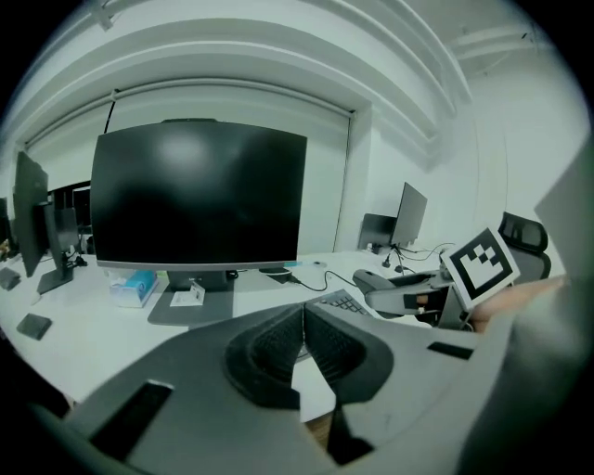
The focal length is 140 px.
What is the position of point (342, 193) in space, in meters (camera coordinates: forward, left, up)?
(1.000, -0.320, 0.322)

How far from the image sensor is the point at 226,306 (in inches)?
12.29

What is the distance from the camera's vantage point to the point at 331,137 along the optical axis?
85.0 cm

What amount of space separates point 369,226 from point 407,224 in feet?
0.93

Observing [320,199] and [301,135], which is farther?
[320,199]

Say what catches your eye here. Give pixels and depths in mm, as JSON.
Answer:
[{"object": "big dark monitor", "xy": [200, 196], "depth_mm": 240}]

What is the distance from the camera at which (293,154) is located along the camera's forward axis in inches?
11.45

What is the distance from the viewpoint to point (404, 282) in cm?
20.8

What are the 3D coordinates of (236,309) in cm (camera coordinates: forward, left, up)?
(31.8, 16.2, -18.8)

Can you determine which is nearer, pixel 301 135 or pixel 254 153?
pixel 254 153

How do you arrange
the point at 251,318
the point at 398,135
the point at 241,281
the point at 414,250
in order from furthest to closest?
1. the point at 414,250
2. the point at 398,135
3. the point at 241,281
4. the point at 251,318

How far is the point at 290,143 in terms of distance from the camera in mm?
283

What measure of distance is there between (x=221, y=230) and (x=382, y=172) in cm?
102.4

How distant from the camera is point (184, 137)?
0.20 meters

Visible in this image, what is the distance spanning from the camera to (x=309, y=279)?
0.51 m

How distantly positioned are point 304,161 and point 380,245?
0.83 meters

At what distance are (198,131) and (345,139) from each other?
1008mm

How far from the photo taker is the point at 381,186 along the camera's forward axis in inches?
33.86
